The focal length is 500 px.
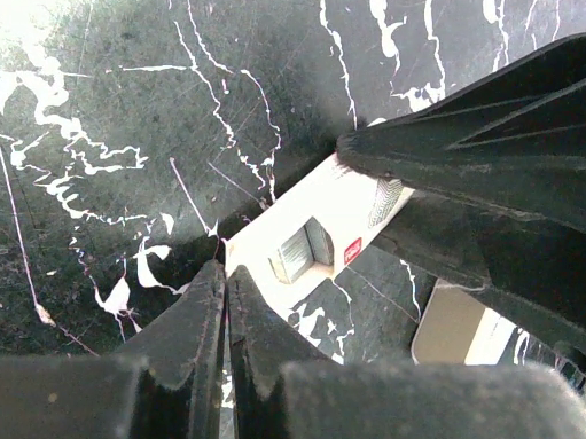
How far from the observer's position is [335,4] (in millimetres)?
157

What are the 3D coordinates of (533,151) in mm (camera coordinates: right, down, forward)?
(60, -17, 133)

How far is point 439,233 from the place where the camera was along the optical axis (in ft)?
0.542

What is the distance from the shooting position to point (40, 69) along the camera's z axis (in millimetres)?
100

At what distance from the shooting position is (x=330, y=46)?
0.525 feet

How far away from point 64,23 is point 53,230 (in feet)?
0.154

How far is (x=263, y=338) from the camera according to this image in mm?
88

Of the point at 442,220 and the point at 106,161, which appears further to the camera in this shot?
the point at 442,220

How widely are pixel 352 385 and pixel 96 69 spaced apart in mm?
101

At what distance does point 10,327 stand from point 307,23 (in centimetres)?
11.8

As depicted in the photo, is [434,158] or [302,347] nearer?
[302,347]

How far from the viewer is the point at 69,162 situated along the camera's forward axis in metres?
0.110

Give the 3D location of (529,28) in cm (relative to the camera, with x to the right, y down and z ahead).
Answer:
(11.3, -9.3, 25.2)

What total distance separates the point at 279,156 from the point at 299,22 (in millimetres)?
41

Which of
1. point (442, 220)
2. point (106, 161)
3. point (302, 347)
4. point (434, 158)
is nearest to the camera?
point (302, 347)

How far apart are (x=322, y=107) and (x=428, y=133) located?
34 millimetres

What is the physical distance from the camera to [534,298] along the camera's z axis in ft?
0.458

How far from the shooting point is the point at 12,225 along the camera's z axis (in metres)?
0.104

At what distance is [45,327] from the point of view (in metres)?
0.116

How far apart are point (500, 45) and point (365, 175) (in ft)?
0.395

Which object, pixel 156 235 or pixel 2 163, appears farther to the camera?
pixel 156 235

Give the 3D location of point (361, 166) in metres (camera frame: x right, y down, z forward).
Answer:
(0.021, -0.017, 0.160)

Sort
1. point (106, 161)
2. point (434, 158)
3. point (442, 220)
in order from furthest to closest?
point (442, 220) → point (434, 158) → point (106, 161)
